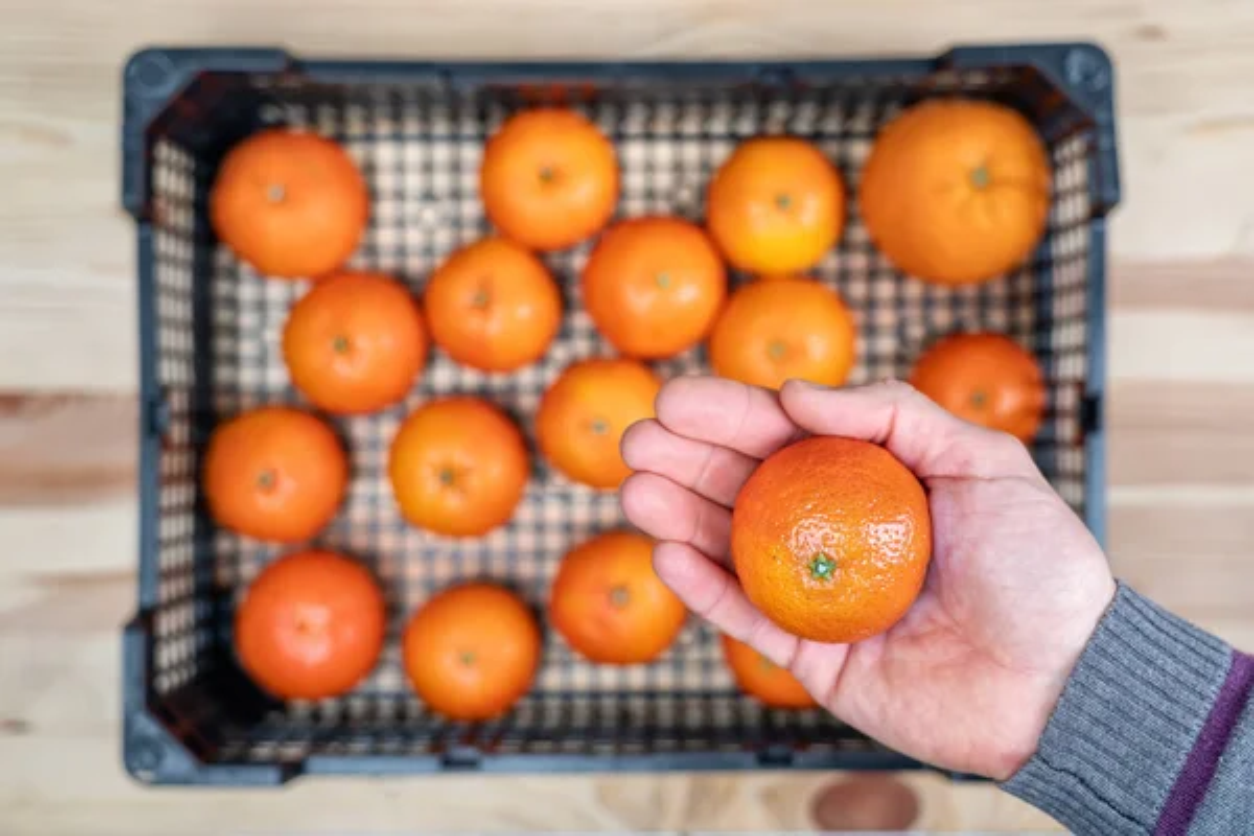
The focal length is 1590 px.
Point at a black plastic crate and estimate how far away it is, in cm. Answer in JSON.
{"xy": [556, 513], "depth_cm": 77.0}
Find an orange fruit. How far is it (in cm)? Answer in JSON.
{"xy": [832, 538], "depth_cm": 57.0}
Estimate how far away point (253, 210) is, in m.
0.704
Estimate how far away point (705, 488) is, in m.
0.659
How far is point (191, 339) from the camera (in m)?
0.746
